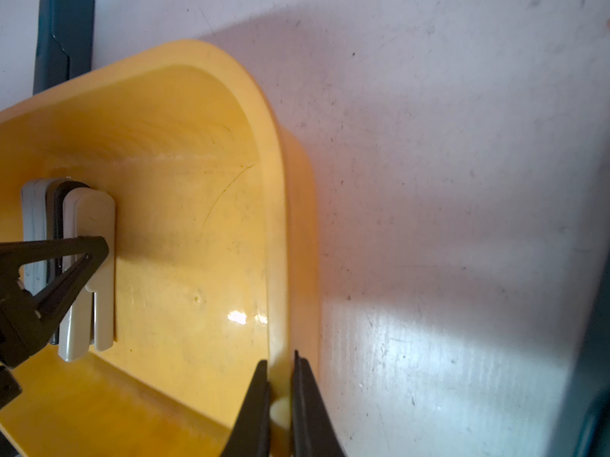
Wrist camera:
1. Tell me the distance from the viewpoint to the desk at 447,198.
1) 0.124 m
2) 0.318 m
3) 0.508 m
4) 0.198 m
1
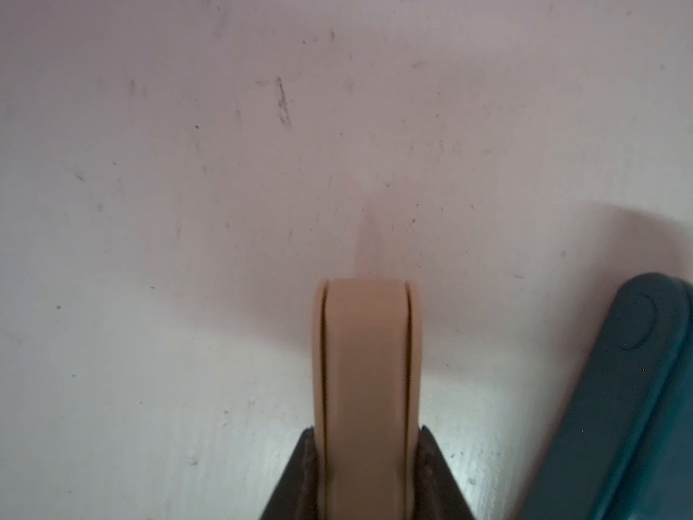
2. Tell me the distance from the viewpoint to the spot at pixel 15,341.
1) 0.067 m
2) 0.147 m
2
